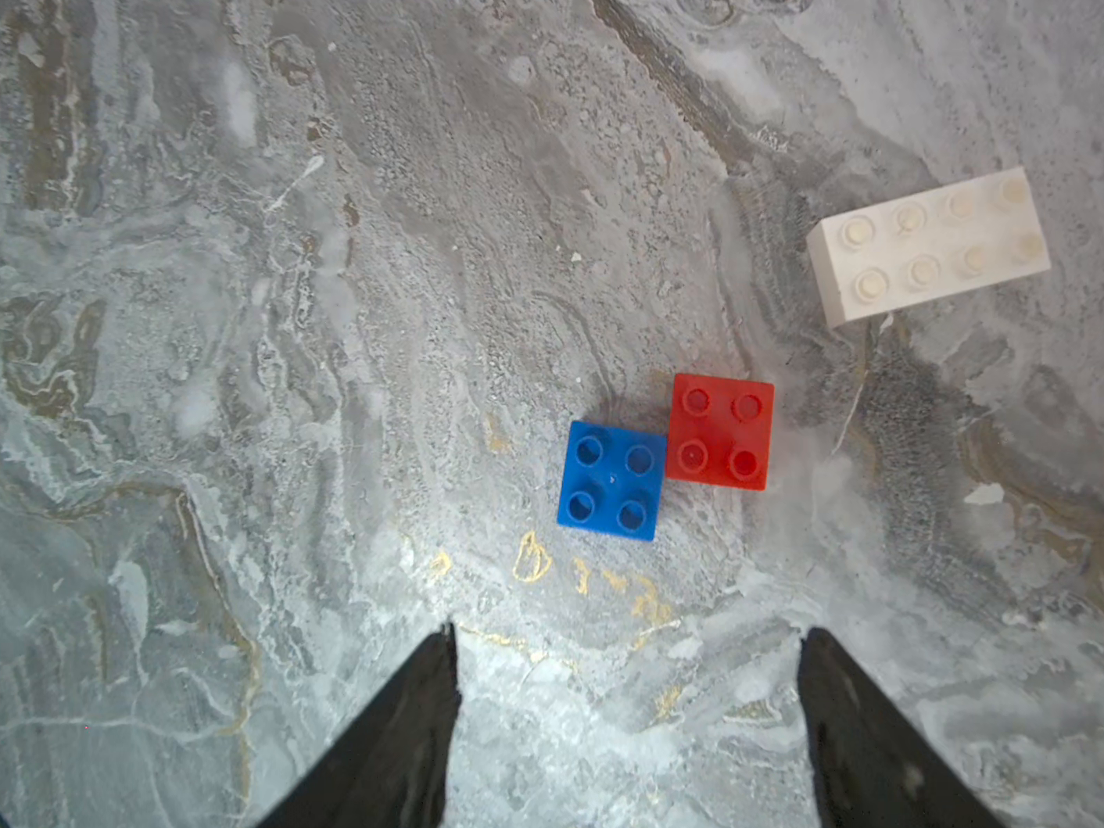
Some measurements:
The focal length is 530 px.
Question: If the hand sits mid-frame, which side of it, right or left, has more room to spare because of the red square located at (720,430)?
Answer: Left

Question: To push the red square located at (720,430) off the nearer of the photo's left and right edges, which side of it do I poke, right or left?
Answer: Left

